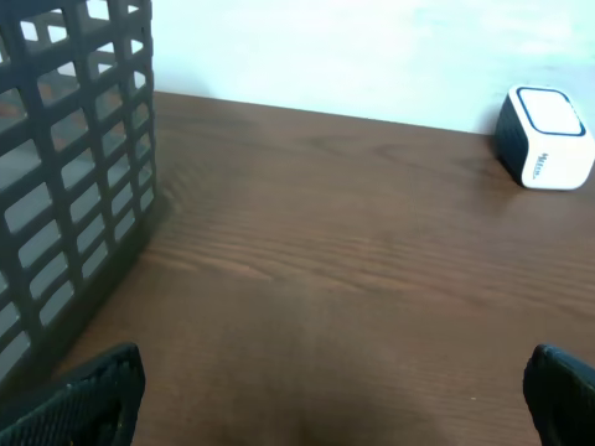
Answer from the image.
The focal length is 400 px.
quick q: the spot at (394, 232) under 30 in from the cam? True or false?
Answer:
True
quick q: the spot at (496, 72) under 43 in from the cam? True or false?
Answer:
True
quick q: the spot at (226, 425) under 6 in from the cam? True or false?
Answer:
False
